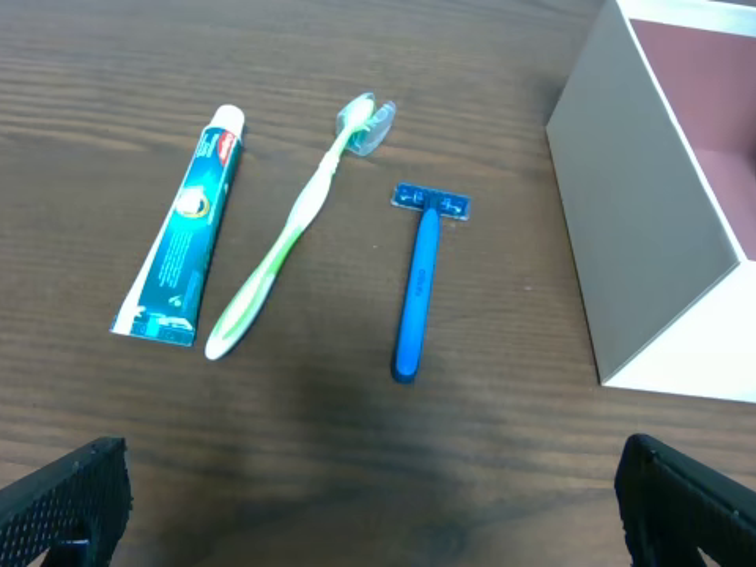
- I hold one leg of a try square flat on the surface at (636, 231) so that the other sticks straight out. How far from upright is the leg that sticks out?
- approximately 88 degrees
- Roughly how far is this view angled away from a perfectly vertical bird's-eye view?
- approximately 36 degrees
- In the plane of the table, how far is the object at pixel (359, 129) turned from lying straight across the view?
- approximately 66 degrees
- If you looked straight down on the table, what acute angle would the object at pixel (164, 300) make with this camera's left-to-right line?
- approximately 81 degrees
